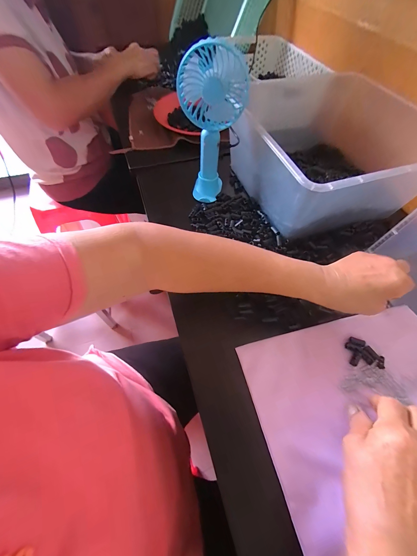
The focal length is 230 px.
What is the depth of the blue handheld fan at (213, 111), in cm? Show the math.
Edges: (210, 37), (210, 202)
Actual size ≈ 27.5 cm
Apparent size = 202 − 37 = 165 px
Depth = focal length × actual size / apparent size = 230 × 27.5 / 165 = 38.3 cm
